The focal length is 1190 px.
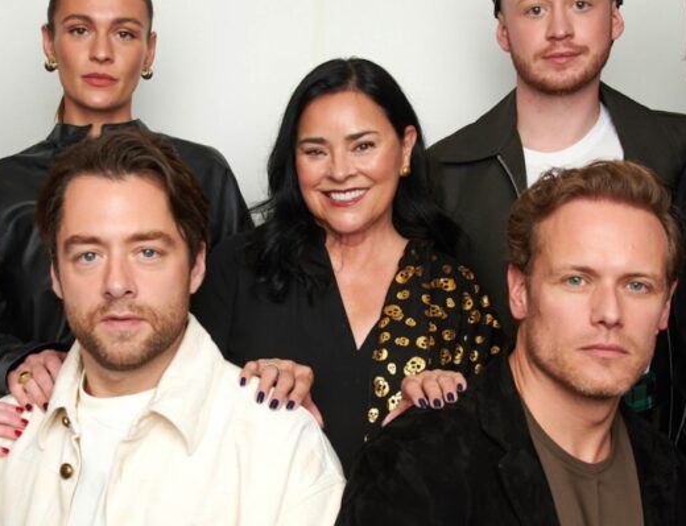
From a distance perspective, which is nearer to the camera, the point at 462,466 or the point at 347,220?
the point at 462,466

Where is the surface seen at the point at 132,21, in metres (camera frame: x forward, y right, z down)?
(3.05, -0.53, -0.61)

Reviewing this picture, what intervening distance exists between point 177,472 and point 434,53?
2.21m

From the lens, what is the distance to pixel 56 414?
84.8 inches

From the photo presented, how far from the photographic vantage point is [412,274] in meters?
2.68

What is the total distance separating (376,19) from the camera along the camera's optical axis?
3897 mm

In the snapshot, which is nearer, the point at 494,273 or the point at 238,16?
the point at 494,273

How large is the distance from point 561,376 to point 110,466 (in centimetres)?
80

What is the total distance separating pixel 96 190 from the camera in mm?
2172

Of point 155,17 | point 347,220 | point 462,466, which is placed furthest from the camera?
point 155,17

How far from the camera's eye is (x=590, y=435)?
2038 mm

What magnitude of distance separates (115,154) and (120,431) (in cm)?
51

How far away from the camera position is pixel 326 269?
106 inches

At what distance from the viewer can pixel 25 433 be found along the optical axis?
2.20m

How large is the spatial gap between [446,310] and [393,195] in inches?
12.9

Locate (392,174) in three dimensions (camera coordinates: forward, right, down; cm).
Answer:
(274, 11, -20)

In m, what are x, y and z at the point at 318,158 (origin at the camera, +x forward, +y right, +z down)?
(2.70, -0.06, -0.23)

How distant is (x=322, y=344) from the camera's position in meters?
2.59

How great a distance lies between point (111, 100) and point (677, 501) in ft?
5.60

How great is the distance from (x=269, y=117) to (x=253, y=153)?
0.41 feet

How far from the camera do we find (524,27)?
3.11m

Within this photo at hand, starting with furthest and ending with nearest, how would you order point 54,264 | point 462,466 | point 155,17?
point 155,17 > point 54,264 > point 462,466

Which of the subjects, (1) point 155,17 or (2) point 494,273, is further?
(1) point 155,17
